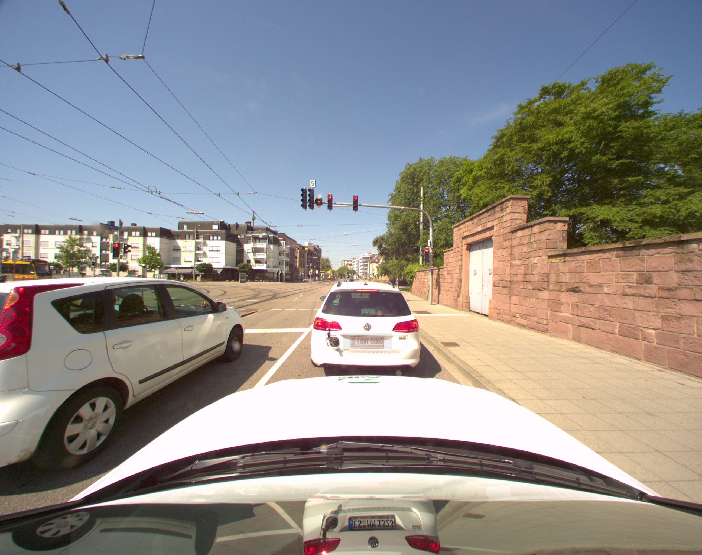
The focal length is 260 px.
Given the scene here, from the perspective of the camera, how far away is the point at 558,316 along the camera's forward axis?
6074mm

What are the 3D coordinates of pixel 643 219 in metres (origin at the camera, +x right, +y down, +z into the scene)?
(11.33, -2.20, 10.34)

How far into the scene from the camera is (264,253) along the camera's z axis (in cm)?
6921

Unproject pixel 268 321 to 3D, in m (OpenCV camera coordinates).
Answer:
(-3.00, 1.53, 8.98)

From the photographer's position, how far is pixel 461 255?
38.7 feet

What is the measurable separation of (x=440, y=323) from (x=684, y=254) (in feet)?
17.1

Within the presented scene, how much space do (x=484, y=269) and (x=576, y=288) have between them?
15.0 feet

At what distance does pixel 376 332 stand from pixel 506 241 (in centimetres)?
652

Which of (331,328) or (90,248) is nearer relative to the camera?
(331,328)

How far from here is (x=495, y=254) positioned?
874 centimetres

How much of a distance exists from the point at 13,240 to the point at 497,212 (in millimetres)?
100930

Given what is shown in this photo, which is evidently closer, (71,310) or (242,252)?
(71,310)

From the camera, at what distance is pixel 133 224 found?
66.9 meters

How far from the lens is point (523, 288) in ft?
24.0

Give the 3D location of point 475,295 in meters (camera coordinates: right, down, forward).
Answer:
(4.95, 0.80, 10.83)

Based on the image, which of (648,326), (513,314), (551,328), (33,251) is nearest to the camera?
(648,326)

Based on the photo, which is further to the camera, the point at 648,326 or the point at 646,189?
the point at 646,189

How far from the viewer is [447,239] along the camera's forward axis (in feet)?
67.3

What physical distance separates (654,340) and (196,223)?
263 ft

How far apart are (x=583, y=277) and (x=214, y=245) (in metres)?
72.2

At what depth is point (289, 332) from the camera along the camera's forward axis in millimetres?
7117

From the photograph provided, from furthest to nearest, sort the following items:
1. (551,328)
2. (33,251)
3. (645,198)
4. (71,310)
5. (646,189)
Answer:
1. (33,251)
2. (646,189)
3. (645,198)
4. (551,328)
5. (71,310)

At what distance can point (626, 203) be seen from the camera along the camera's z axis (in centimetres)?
1153
